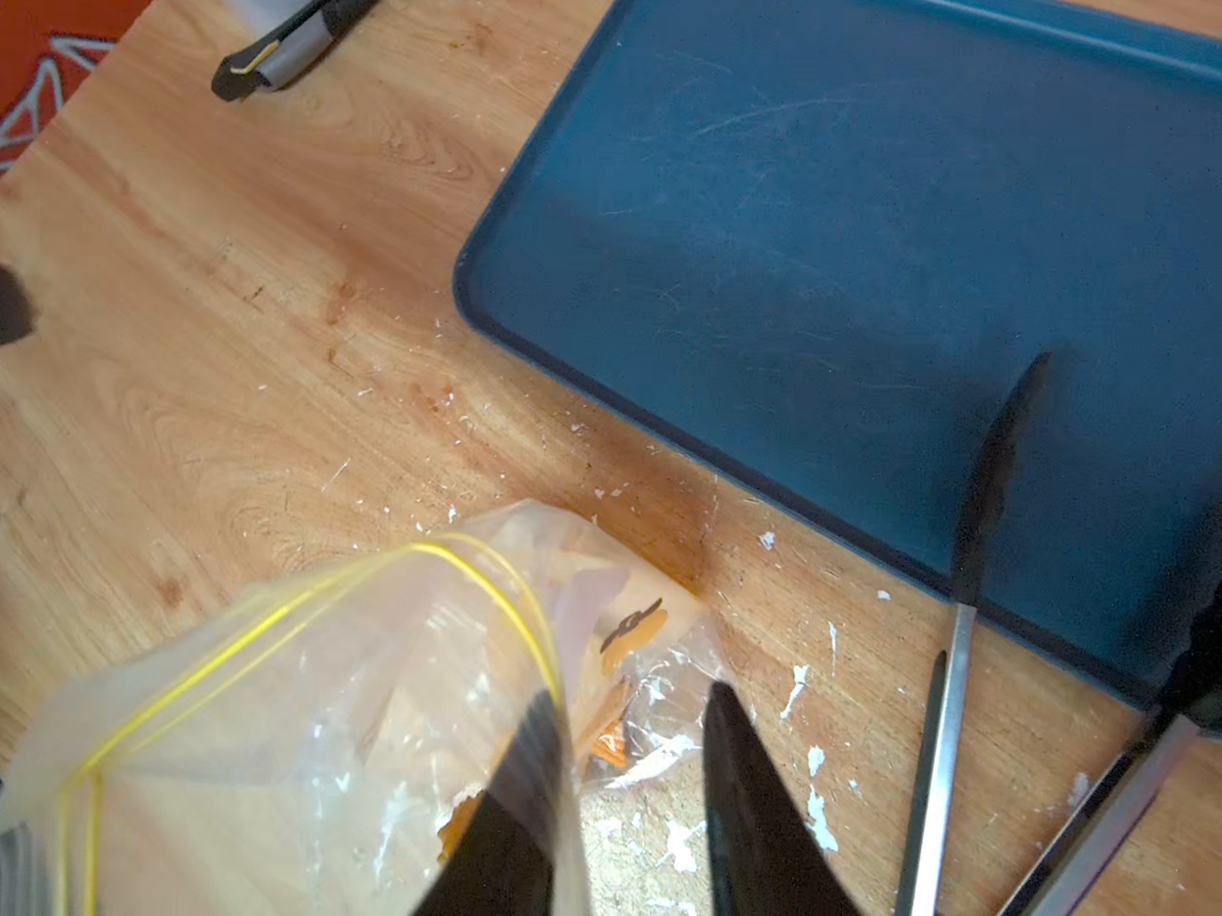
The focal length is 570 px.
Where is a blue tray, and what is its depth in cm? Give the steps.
Position in the image: (861, 177)
Opposite edges: (833, 536), (1119, 17)
Apparent size = sqrt((1119 - 833)^2 + (536 - 17)^2) = 593 px
Physical size ≈ 27.5 cm
Distance from the camera = focal length * physical size / apparent size = 570 * 27.5 / 593 = 26.4 cm
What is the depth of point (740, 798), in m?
0.070
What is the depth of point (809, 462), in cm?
25.5
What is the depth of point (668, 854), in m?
0.228
